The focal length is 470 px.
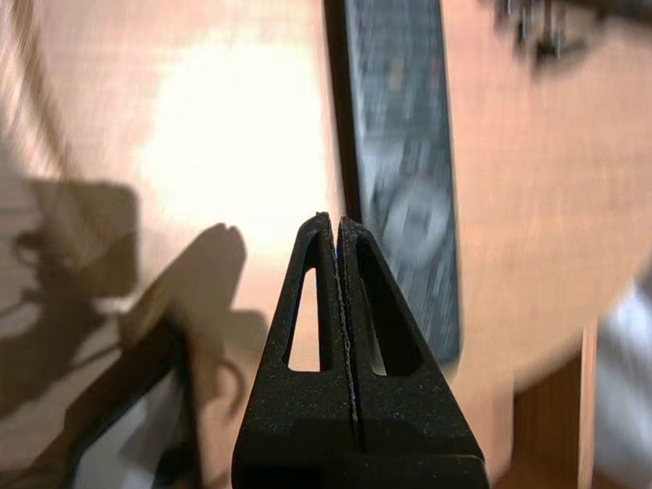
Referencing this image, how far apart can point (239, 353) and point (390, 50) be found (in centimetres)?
14.8

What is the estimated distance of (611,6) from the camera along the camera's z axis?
260 millimetres

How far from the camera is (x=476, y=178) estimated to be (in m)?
0.247

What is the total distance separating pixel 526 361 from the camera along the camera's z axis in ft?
0.869

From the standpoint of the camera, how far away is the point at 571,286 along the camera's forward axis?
0.909 ft

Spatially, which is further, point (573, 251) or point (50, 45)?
point (573, 251)

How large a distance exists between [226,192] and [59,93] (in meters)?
0.075

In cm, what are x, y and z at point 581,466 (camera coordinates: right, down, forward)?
(19.4, 16.9, 36.9)

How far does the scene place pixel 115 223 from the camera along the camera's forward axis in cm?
18.7

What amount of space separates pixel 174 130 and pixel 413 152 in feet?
0.340

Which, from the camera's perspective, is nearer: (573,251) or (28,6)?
(28,6)

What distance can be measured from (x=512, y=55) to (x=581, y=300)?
14.3 centimetres

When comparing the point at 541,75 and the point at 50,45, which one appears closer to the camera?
the point at 50,45

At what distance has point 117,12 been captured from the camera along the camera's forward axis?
181mm

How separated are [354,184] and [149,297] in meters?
0.105

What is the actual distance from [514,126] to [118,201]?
19.9 cm

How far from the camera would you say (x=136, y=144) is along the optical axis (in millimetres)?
187

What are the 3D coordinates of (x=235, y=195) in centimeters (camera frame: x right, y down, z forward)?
(-4.0, -2.2, 20.3)

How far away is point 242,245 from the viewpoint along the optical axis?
20.6 centimetres

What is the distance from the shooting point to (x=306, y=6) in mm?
206

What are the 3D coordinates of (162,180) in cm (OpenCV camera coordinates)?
(-6.8, -2.7, 19.2)
